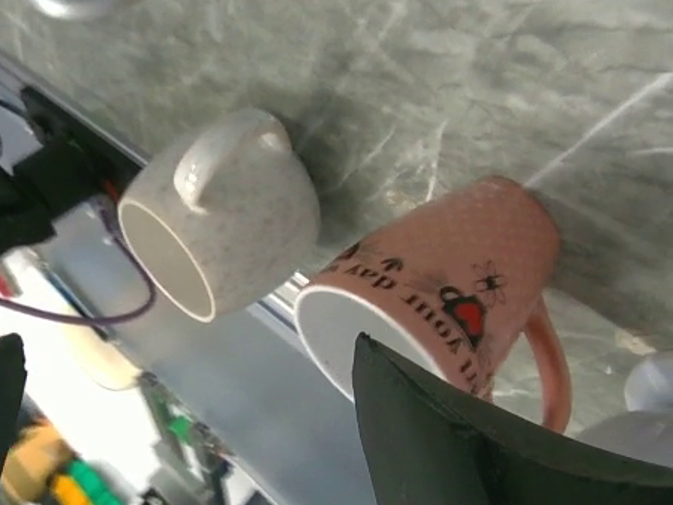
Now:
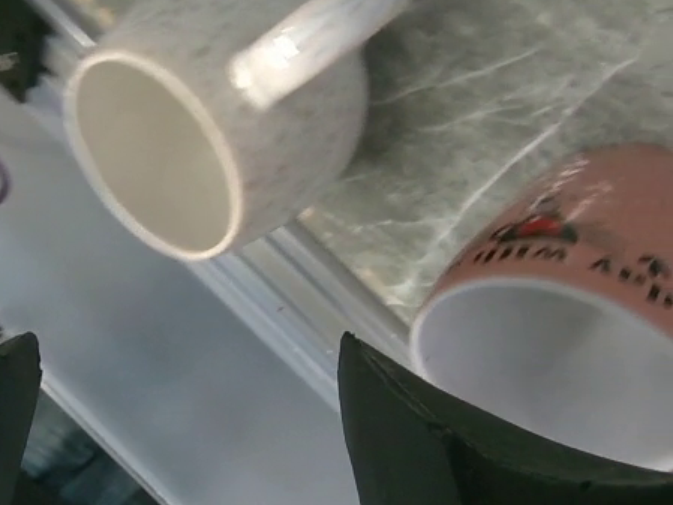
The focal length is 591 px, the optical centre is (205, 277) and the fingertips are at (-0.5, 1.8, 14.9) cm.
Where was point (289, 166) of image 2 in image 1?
[234, 245]
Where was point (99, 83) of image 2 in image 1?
[132, 218]
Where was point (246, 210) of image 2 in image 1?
[209, 280]
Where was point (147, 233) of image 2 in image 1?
[185, 309]
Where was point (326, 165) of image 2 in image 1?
[273, 240]
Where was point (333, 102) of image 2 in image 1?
[261, 198]
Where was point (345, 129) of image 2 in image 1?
[281, 213]
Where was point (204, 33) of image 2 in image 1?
[166, 177]
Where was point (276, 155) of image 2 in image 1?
[220, 240]
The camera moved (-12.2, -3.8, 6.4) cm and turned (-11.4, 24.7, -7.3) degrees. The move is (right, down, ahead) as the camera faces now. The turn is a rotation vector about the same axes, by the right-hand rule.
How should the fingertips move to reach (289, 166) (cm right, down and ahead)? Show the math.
Same point in image 1: (234, 245)
Lens distortion: small
With the camera's turn undone = (234, 245) rotated by (11.4, -24.7, 7.3) degrees = (-23, 102)
Shift in x = -23 - 289 = -312 px
Pixels from centre = -23 - 205 = -228 px
Depth = (focal length · move right - pixels from centre · move ahead) / shift = (591 · (-12.2) - (-228) · 6.4) / (-312) = (-7210.2 - (-1459.2)) / (-312) = -5751 / (-312) = 18.4 cm
Right of the camera = (x - centre x) · depth / focal length = (289 - 205) · 18.4 / 591 = 2.6 cm
Down from the camera = (y - centre y) · depth / focal length = (166 - 277) · 18.4 / 591 = -3.5 cm
Offset = (right, down, depth) - fingertips = (2.6, -3.5, 18.4) - (-0.5, 1.8, 14.9) = (3.1, -5.3, 3.5) cm
Between the fingers? no
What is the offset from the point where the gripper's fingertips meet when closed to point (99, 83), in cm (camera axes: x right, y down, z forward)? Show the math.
Same point in image 1: (132, 218)
Lens distortion: small
With the camera's turn undone = (132, 218) rotated by (11.4, -24.7, 7.3) degrees = (-153, 43)
Shift in x = -153 - 99 = -252 px
Pixels from centre = -153 - 205 = -358 px
Depth = (focal length · move right - pixels from centre · move ahead) / shift = (591 · (-12.2) - (-358) · 6.4) / (-252) = (-7210.2 - (-2291.2)) / (-252) = -4919 / (-252) = 19.5 cm
Right of the camera = (x - centre x) · depth / focal length = (99 - 205) · 19.5 / 591 = -3.5 cm
Down from the camera = (y - centre y) · depth / focal length = (83 - 277) · 19.5 / 591 = -6.4 cm
Offset = (right, down, depth) - fingertips = (-3.5, -6.4, 19.5) - (-0.5, 1.8, 14.9) = (-3.0, -8.2, 4.6) cm
Between the fingers? no
